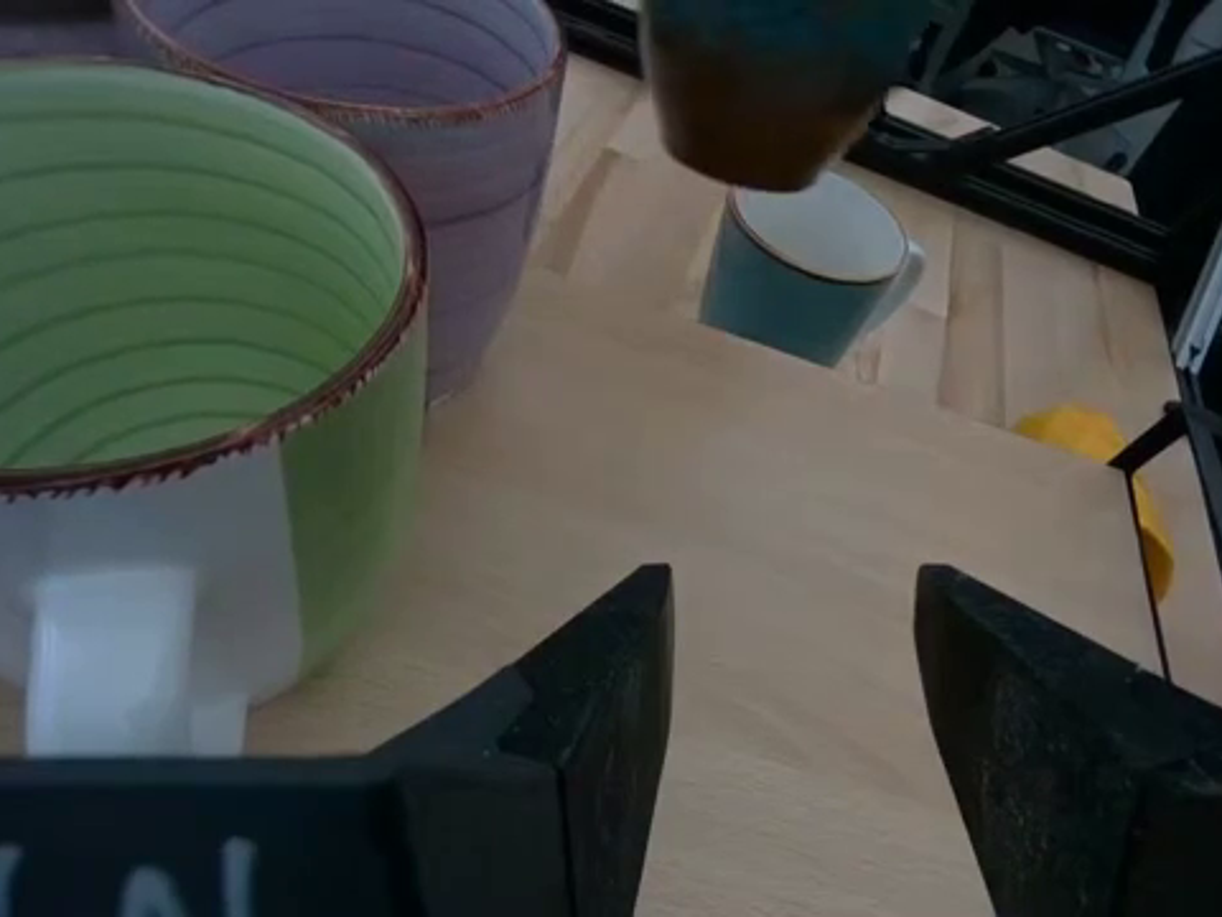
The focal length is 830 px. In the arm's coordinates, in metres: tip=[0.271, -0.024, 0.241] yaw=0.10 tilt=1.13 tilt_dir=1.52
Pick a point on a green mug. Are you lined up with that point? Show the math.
Green mug: pixel (169, 250)
Going straight down, the gripper lands at: (637, 864)
Gap right in the image ≈ -0.111 m
Gap up in the image ≈ 0.069 m
Image right, in the arm's axes = (cos(yaw), sin(yaw)) = (cos(0.10), sin(0.10)) = (0.995, 0.100)
Image up, in the arm's axes = (-sin(yaw), cos(yaw)) = (-0.100, 0.995)
Move = gap right × image right + gap up × image up = -0.111 × (0.995, 0.100) + 0.069 × (-0.100, 0.995) = (-0.117, 0.058) m
New position = tip + move = (0.271, -0.024) + (-0.117, 0.058) = (0.154, 0.034) m
Length of the move = √((-0.117)² + 0.058²) = 0.131 m
Lined up (within 0.02 m)? 0.131 ≥ 0.02, so no
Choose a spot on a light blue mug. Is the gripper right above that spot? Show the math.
Light blue mug: pixel (818, 258)
Going straight down, the gripper lands at: (637, 864)
Gap right in the image ≈ 0.067 m
Gap up in the image ≈ 0.284 m
Image right, in the arm's axes = (cos(yaw), sin(yaw)) = (cos(0.10), sin(0.10)) = (0.995, 0.100)
Image up, in the arm's axes = (-sin(yaw), cos(yaw)) = (-0.100, 0.995)
Move = gap right × image right + gap up × image up = 0.067 × (0.995, 0.100) + 0.284 × (-0.100, 0.995) = (0.038, 0.289) m
New position = tip + move = (0.271, -0.024) + (0.038, 0.289) = (0.309, 0.265) m
Length of the move = √(0.038² + 0.289²) = 0.291 m
Lined up (within 0.02 m)? 0.291 ≥ 0.02, so no
